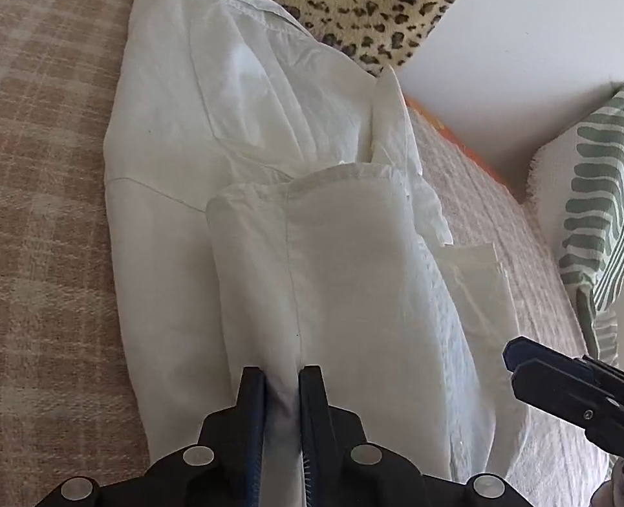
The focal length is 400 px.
What's the distance to the point at <327, 72> from the camera position?
Answer:
31.1 centimetres
Which one is less deep in the scene, the point at <379, 139> or the point at <52, 241>?
Answer:
The point at <52, 241>
Need to know how much deeper the point at <394, 117> is than the point at <267, 398>.
Answer:
19.7 centimetres
The point at <327, 462> — depth?
Answer:
7.6 centimetres
I want to know how far the point at <562, 269> is from the camera.
Answer:
69.5 centimetres
Could you tell me how far apart the point at <562, 269> and the point at <327, 462> really are?
Answer:
80.4 centimetres
